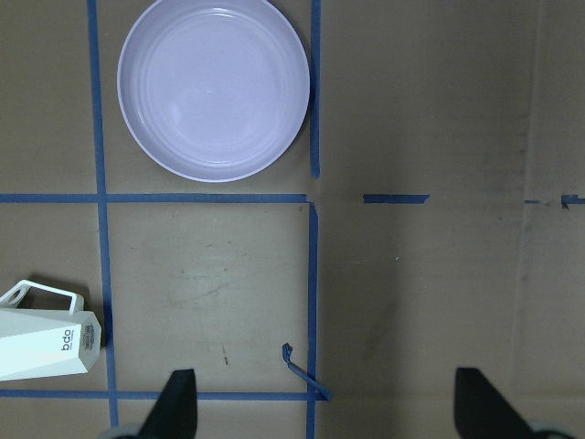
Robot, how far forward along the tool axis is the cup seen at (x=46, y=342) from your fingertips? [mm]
267

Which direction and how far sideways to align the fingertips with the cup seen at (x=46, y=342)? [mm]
left: 270

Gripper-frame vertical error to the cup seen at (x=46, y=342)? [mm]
down: 97

